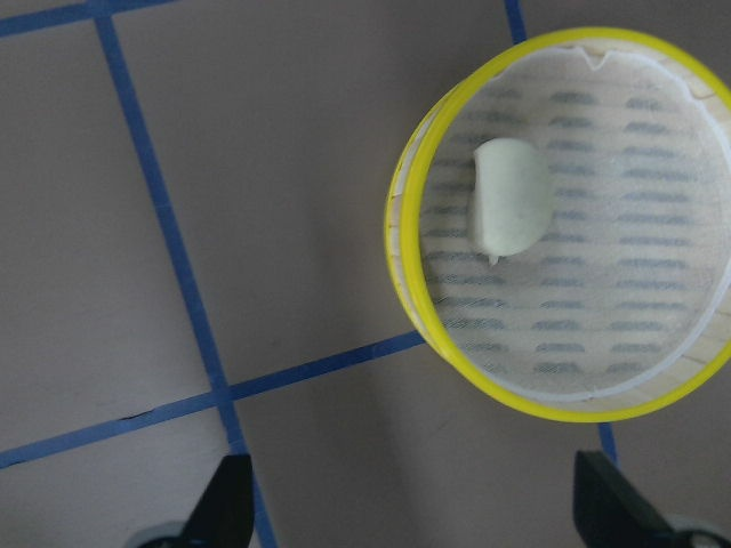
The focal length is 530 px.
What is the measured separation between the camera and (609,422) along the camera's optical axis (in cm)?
36.6

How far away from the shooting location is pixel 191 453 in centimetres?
32.5

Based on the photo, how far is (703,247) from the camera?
0.323 metres

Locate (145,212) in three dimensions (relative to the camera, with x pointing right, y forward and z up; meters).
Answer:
(-0.132, 0.311, 0.035)

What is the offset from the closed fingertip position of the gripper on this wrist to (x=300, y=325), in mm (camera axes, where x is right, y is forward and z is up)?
(-55, 168, 26)

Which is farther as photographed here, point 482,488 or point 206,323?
point 482,488

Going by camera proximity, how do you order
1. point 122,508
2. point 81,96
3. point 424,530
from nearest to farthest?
point 81,96 → point 122,508 → point 424,530

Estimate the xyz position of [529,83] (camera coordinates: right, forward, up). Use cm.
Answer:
(9.0, 30.0, 10.8)

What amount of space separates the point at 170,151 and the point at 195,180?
2.2 cm

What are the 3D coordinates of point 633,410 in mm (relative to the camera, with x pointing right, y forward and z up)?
(143, 286, -75)

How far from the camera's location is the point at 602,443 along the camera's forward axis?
0.363m

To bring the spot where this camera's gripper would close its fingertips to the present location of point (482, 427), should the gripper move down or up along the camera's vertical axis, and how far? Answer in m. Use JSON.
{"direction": "down", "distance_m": 0.044}

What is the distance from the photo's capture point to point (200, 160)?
313 millimetres

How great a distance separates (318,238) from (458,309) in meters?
0.096

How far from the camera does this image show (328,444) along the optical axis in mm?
337

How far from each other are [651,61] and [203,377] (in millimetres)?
316

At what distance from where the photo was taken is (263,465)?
1.090 ft

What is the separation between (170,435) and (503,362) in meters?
0.207

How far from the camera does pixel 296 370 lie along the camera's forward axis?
330 mm

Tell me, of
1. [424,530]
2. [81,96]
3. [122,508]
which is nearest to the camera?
[81,96]

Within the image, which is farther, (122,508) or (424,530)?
(424,530)

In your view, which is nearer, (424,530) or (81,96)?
(81,96)

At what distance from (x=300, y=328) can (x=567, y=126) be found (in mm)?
201

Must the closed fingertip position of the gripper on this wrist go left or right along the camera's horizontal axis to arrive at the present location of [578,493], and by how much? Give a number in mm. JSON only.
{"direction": "right", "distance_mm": 44}

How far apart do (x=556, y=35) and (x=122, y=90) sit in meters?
0.243

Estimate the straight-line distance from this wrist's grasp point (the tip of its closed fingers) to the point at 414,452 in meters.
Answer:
0.195

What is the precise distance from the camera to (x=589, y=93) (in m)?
0.306
